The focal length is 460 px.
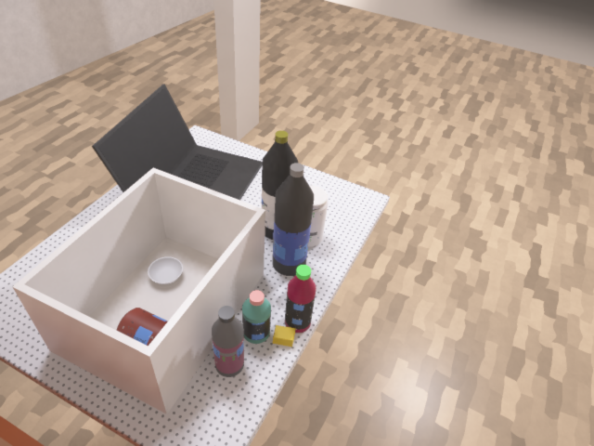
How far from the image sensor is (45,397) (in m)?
1.82

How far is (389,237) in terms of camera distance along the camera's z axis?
2.59m

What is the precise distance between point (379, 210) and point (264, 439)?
1.01 m

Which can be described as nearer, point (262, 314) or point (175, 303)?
point (262, 314)

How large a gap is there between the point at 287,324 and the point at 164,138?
0.70 m

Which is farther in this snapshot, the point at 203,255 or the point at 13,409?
the point at 13,409

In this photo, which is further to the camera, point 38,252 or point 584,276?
point 584,276

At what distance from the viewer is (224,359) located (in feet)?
3.01

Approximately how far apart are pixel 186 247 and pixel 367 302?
4.138ft

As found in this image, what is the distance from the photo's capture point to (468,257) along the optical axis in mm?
2516

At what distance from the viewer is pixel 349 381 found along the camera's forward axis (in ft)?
6.42

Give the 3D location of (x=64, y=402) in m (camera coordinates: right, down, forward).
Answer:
(-0.909, 0.702, 1.812)

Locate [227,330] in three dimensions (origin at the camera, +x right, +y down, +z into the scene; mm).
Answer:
(-129, 201, 867)

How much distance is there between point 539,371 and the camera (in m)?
2.05

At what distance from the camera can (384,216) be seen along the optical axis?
270.6 cm

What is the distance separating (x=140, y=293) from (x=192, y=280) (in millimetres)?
124

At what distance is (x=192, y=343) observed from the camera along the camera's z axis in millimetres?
899

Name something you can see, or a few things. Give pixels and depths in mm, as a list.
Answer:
- bottle [300,300]: 968 mm
- laptop [170,150]: 1411 mm
